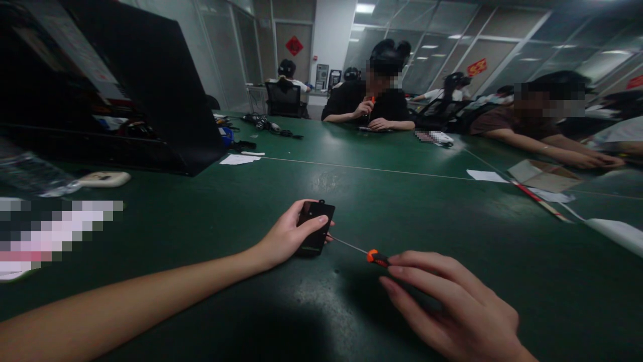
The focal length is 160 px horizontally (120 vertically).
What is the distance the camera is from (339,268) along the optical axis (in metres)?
0.257

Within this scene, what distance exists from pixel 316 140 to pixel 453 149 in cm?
65.6

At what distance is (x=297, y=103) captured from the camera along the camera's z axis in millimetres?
2178

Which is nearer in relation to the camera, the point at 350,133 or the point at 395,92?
the point at 350,133

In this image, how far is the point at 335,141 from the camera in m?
0.720

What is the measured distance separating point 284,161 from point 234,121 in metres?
0.524

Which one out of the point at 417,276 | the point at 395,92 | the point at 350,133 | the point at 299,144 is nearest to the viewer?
the point at 417,276

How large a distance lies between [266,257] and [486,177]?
0.749 metres

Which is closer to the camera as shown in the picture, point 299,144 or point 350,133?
point 299,144

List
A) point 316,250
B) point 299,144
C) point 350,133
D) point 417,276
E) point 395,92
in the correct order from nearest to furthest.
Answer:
point 417,276, point 316,250, point 299,144, point 350,133, point 395,92

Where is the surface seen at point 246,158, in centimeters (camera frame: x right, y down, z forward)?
(-22.5, -10.2, 52.8)

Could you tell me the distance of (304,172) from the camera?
48.3cm

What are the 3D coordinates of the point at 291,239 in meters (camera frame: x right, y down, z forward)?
(-0.030, 0.105, 0.216)

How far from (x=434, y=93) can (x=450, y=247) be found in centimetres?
286.2

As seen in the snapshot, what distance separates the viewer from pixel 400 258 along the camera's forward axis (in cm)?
15.3

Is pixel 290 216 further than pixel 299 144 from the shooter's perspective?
No

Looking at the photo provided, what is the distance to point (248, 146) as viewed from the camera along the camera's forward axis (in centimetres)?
58.5

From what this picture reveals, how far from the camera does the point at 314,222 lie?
23.6 centimetres

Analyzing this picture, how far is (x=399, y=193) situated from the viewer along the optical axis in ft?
1.388

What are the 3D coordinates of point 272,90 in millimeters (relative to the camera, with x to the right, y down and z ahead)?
(-540, -1576, 2081)

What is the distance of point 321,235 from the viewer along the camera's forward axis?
246mm

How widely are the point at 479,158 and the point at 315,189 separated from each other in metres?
0.780

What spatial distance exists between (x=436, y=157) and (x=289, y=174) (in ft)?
2.030
